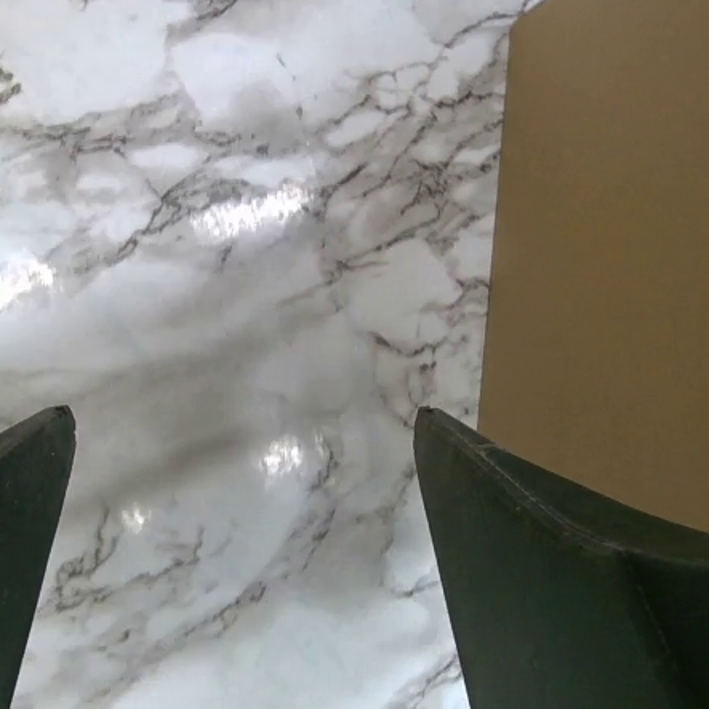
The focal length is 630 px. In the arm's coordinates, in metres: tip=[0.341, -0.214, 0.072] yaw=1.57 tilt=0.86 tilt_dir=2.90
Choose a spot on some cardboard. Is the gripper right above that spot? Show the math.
Cardboard: at (607, 93)
Going straight down, the gripper lands at: (199, 394)
Gap right in the picture ≈ 0.111 m
Gap up in the picture ≈ 0.091 m
Picture right, in the arm's axes = (cos(yaw), sin(yaw)) = (cos(1.57), sin(1.57)) = (0.001, 1.000)
Picture up, in the arm's axes = (-sin(yaw), cos(yaw)) = (-1.000, 0.001)
Move = gap right × picture right + gap up × picture up = 0.111 × (0.001, 1.000) + 0.091 × (-1.000, 0.001) = (-0.091, 0.111) m
Target = tip + move = (0.341, -0.214) + (-0.091, 0.111) = (0.250, -0.103) m
Length of the move = √((-0.091)² + 0.111²) = 0.144 m
Lined up (within 0.02 m)? 0.144 ≥ 0.02, so no
